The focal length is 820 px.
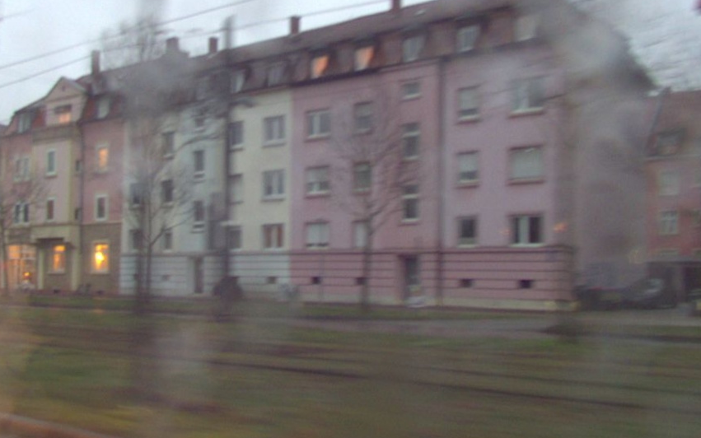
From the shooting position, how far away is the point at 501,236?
40101mm

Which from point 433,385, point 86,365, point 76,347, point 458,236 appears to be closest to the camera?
point 433,385

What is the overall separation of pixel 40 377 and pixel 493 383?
17.8 ft

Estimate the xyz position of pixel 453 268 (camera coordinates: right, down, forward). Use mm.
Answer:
(4894, 2389, 41287)

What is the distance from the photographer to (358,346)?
15.6m

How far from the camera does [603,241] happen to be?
4254cm

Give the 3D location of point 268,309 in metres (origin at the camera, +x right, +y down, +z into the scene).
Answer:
(-4.14, 4.40, 41.03)

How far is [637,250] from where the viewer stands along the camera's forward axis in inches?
1858

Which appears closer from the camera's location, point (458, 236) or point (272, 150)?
point (458, 236)

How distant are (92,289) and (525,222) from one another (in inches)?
1243

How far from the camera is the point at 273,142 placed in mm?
48273

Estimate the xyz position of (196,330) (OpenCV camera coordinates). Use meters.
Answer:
(-3.72, 2.62, 19.41)

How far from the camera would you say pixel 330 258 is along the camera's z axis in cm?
4523

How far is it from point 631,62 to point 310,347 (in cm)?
770

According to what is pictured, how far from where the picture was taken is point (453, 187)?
4155 centimetres

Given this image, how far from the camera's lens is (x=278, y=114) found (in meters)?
48.0

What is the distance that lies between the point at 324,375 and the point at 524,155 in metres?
31.3

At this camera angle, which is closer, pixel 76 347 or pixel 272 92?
pixel 76 347

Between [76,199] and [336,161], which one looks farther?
[76,199]

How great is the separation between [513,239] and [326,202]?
1066 cm

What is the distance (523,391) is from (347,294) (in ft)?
116

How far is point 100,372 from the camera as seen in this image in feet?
32.8

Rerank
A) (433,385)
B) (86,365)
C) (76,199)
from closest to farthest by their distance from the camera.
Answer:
1. (433,385)
2. (86,365)
3. (76,199)
